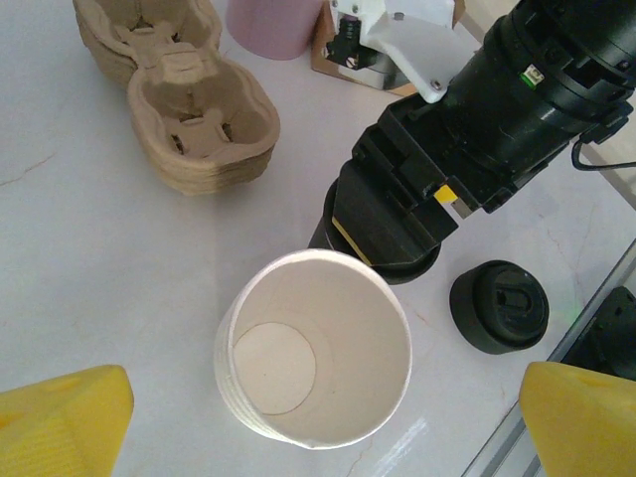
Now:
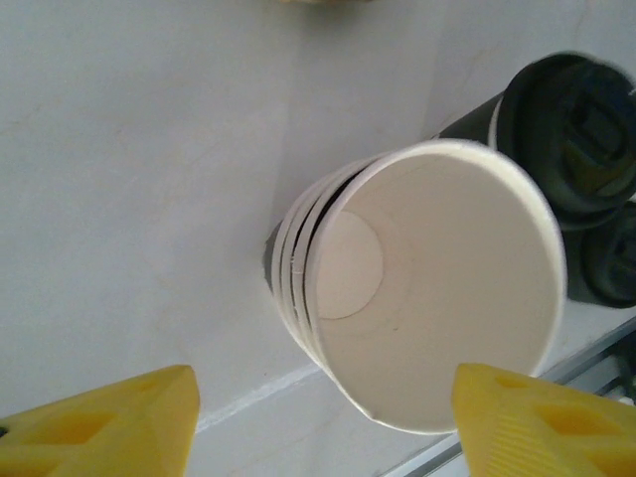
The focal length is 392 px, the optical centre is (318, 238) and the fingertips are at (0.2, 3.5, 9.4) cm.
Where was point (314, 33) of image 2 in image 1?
[222, 209]
